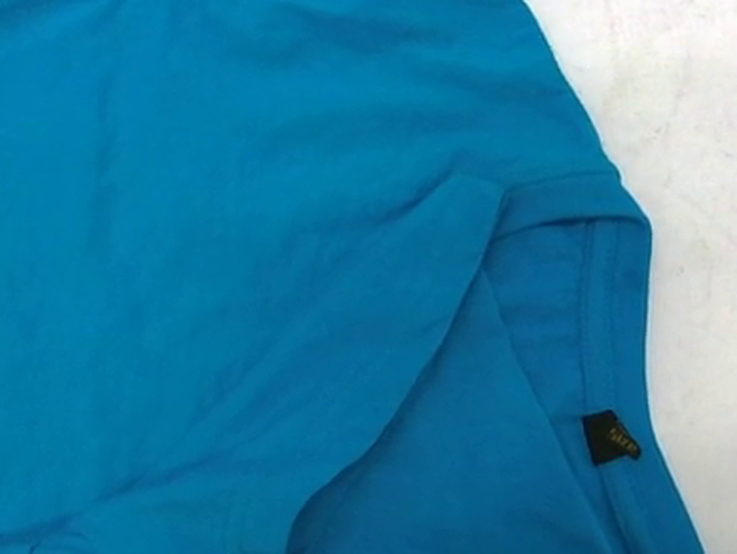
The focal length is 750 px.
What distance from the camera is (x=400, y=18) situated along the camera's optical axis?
0.886 feet

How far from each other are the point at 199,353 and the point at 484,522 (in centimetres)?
11.0

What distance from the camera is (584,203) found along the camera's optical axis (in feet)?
0.852

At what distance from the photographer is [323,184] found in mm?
263

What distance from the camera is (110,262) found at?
0.846 ft

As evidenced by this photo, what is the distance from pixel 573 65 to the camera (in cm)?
26.4

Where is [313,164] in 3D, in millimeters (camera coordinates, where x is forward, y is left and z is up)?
(264, 20, 40)

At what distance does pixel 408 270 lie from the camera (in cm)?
25.9

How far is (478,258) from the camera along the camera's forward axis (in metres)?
0.259

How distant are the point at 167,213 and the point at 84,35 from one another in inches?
2.93

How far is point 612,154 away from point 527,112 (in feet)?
0.107

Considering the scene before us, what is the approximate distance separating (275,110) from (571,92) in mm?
104

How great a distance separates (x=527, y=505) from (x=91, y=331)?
6.24 inches

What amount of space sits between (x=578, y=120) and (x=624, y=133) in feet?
0.053

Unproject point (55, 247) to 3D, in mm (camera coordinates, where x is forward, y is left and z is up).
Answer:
(258, 111, 10)

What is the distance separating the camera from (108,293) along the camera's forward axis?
25.6 centimetres

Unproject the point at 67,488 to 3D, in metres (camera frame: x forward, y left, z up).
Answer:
(0.251, 0.105, -0.073)

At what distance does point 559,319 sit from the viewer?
0.258 meters
